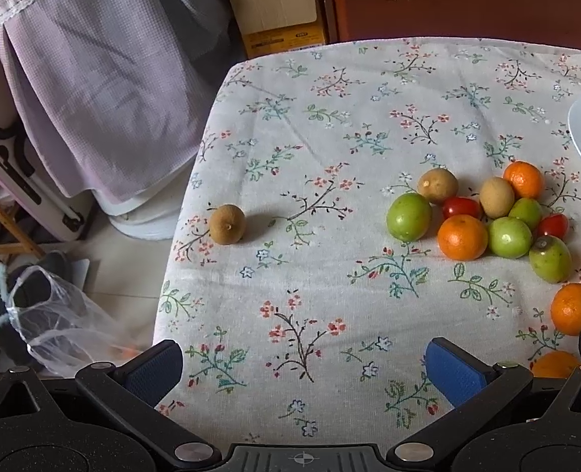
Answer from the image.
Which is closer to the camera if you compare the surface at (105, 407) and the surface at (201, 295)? the surface at (105, 407)
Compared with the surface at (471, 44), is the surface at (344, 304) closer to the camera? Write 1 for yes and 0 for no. 1
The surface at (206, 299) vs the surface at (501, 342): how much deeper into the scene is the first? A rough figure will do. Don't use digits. five centimetres
